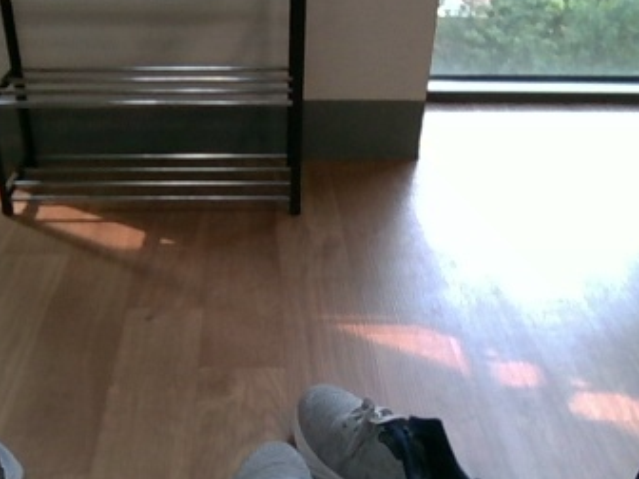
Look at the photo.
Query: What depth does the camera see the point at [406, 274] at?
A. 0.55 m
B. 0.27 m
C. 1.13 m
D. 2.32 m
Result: C. 1.13 m
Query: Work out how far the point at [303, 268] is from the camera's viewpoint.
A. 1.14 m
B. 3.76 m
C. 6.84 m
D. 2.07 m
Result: A. 1.14 m
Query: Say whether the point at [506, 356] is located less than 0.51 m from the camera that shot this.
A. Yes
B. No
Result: B. No
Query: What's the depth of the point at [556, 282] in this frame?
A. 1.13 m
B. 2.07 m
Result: A. 1.13 m
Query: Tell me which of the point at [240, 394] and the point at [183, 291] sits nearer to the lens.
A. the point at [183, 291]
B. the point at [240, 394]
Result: B. the point at [240, 394]
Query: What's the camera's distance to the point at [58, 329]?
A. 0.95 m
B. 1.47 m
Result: A. 0.95 m
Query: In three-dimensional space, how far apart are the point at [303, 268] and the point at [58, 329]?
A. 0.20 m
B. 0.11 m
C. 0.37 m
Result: C. 0.37 m
